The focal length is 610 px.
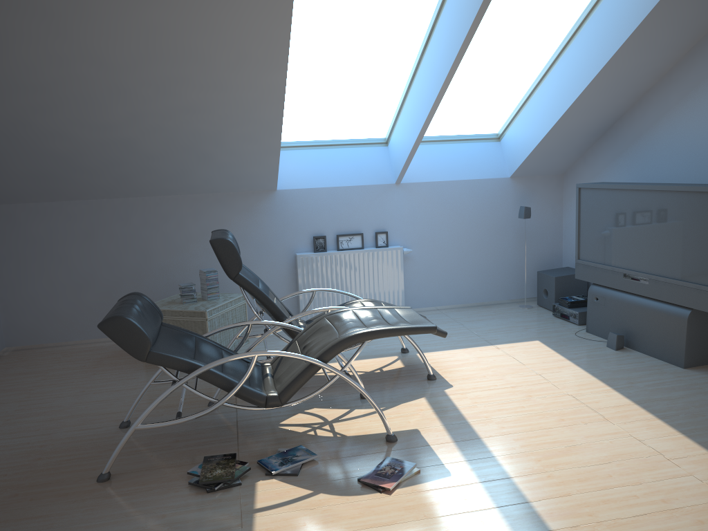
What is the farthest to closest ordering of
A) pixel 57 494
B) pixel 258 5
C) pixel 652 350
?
pixel 652 350 > pixel 258 5 > pixel 57 494

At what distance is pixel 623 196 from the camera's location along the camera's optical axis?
545 centimetres

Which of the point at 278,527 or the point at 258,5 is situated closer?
the point at 278,527

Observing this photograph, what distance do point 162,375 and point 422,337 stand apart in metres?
2.49

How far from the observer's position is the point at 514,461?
3528 mm

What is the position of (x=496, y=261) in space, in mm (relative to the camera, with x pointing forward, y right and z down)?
(7287, 1689, -45)

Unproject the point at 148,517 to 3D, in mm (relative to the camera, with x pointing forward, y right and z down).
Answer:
(3130, -1050, 1286)

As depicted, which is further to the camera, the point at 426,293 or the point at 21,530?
the point at 426,293

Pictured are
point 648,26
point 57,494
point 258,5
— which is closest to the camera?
point 57,494

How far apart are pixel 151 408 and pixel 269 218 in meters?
3.43

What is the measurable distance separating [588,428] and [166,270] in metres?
4.47

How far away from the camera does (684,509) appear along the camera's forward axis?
9.76 feet

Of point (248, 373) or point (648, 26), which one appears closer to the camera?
point (248, 373)

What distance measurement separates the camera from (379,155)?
7.01m

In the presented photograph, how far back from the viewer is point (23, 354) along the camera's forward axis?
20.3ft

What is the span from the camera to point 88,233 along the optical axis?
6.32 meters

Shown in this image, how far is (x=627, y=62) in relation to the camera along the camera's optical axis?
5252 mm

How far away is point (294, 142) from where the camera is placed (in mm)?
6882

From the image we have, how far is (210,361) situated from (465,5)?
125 inches

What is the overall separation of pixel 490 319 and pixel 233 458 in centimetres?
381

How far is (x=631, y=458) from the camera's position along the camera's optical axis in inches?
138

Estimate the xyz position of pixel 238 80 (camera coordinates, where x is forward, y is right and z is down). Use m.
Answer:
(4.76, -0.89, -1.43)

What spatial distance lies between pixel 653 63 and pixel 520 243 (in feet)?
8.38
